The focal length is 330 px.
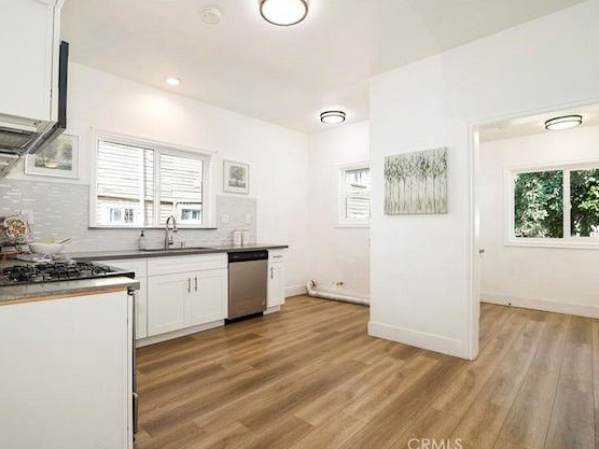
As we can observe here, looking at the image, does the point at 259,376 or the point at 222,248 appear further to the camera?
the point at 222,248

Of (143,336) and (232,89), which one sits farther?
(232,89)

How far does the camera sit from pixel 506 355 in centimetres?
312

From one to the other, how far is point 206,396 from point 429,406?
150cm

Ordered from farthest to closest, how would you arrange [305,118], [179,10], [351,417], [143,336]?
1. [305,118]
2. [143,336]
3. [179,10]
4. [351,417]

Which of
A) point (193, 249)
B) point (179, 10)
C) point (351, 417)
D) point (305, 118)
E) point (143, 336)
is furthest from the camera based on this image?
point (305, 118)

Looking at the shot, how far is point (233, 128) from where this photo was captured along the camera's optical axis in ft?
15.5

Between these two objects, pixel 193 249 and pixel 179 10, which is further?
pixel 193 249

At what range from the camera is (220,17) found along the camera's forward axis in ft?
8.35

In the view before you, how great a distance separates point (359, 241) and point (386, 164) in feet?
6.44

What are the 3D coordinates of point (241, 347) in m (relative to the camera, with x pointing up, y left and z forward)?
(-1.20, 0.56, 3.19)

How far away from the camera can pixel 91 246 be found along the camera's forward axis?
3.31 m

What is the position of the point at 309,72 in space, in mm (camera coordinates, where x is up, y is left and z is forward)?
(1613, -105, 3501)

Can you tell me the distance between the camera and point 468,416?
2099 millimetres

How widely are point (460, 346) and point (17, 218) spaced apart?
409 centimetres

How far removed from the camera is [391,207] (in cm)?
347

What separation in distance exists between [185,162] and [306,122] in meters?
2.02

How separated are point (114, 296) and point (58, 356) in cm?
31

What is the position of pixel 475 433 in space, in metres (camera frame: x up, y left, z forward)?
(-1.20, -1.01, 1.93)

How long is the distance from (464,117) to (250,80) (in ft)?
7.35

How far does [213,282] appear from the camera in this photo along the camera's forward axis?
12.3 ft

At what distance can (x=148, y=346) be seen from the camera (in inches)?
126

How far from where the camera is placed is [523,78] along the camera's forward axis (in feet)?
9.04
